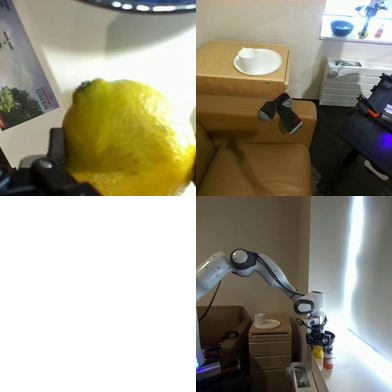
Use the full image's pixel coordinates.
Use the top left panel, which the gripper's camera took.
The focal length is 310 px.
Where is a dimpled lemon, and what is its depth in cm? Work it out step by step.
Location: (131, 131)
Opposite edges: (72, 103), (187, 185)
Apparent span = sqrt((187 - 72)**2 + (185 - 103)**2) = 141 px
Physical span ~ 6.7 cm
Depth = focal length * physical span / apparent span = 310 * 6.7 / 141 = 14.7 cm
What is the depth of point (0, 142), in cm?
37.8
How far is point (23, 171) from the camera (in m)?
0.124
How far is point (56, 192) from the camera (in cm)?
9.8
